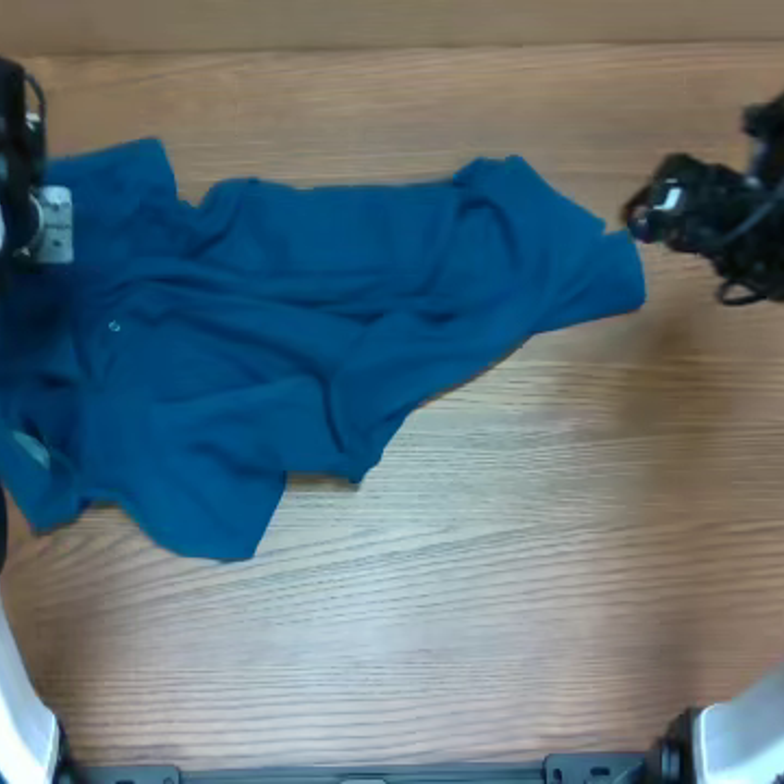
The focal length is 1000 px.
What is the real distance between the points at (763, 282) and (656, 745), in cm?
35.0
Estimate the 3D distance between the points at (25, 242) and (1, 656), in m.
0.326
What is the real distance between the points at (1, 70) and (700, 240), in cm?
52.1
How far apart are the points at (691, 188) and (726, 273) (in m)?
0.070
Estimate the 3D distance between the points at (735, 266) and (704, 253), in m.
0.028
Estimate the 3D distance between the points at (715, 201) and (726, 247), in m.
0.034
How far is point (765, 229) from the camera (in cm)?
68.3
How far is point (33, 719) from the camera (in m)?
0.662
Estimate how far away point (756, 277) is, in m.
0.739
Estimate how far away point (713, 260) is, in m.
0.727
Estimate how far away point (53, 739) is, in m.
0.685
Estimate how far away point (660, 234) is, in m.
0.743
